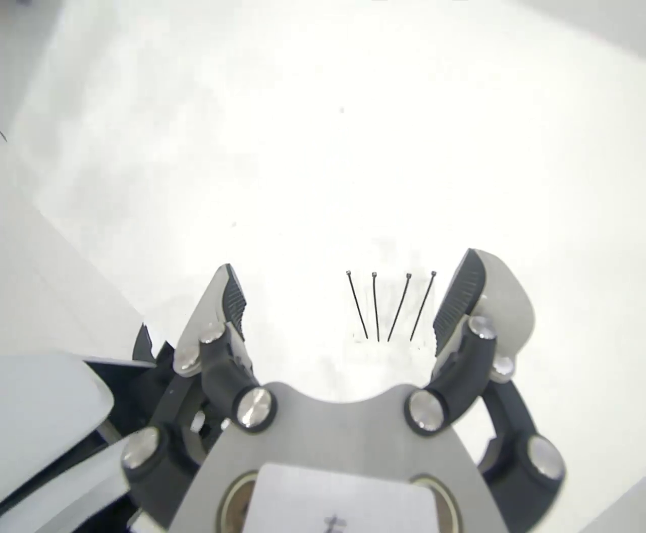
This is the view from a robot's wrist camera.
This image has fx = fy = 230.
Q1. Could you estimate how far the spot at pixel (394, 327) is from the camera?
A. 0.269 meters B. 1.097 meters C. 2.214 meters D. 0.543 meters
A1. A

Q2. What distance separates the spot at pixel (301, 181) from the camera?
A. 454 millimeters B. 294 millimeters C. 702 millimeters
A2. B

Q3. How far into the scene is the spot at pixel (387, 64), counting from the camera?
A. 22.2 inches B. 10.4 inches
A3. B

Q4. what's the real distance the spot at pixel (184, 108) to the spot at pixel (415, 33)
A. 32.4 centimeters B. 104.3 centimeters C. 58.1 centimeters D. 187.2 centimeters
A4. A

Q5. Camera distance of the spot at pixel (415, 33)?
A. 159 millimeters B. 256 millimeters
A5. B

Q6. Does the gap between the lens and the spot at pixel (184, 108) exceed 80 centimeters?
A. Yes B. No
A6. B

